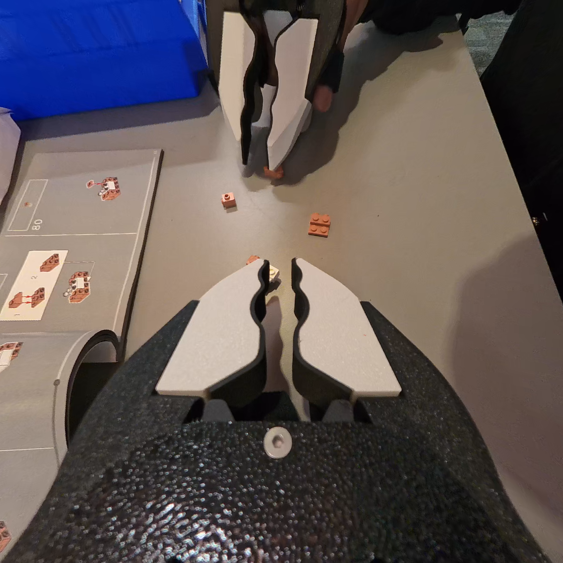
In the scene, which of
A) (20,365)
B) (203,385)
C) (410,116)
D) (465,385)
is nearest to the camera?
(203,385)

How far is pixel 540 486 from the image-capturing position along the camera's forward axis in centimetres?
13.6

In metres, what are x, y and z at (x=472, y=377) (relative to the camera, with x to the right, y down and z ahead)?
(0.127, 0.063, 0.157)

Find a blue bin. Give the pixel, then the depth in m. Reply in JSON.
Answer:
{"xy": [91, 52], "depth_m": 0.205}

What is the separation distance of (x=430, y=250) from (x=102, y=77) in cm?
33.7

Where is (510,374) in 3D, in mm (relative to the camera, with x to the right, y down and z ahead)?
(151, 61, 156)

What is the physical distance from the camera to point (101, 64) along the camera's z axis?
21.5 centimetres

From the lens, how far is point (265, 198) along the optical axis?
0.690 feet

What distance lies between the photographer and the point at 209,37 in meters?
0.171

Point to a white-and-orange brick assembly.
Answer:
[273,272]

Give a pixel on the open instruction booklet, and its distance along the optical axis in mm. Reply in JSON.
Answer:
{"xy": [76, 231], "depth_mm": 202}

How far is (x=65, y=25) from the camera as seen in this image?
186 millimetres

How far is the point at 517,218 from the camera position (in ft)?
0.637

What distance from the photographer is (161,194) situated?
0.216 m

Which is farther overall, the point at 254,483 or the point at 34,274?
the point at 34,274

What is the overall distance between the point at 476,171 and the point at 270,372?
0.247m

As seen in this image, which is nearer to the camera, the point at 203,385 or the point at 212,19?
the point at 203,385

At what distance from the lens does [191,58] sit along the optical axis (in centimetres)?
22.1

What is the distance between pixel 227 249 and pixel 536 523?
254 millimetres

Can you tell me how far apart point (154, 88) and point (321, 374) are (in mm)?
317
